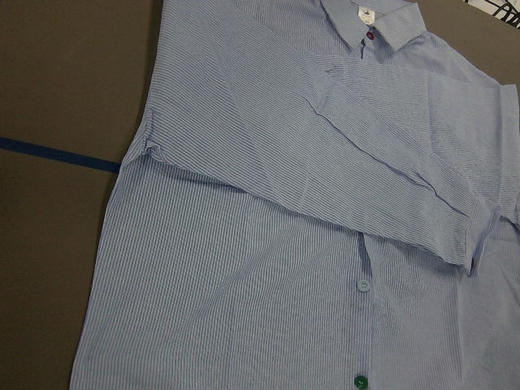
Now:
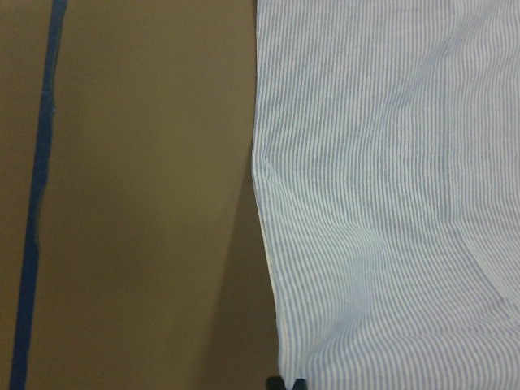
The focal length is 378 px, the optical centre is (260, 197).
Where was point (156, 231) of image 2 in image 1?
out of view
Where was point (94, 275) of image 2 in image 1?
out of view
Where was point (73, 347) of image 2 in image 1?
out of view
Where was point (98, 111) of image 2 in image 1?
out of view
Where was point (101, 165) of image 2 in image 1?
out of view
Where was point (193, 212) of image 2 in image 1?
out of view
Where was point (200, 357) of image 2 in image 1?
out of view
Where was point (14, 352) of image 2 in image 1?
out of view
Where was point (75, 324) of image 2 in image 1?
out of view
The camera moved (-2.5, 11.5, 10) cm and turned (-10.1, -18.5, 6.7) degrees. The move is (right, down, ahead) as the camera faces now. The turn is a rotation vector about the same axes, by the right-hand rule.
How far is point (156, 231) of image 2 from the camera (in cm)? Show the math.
Same point in image 1: out of view, so can't triangulate
Estimated depth ~ 23.8 cm
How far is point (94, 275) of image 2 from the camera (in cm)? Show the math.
Same point in image 1: out of view, so can't triangulate
Estimated depth ~ 23.5 cm
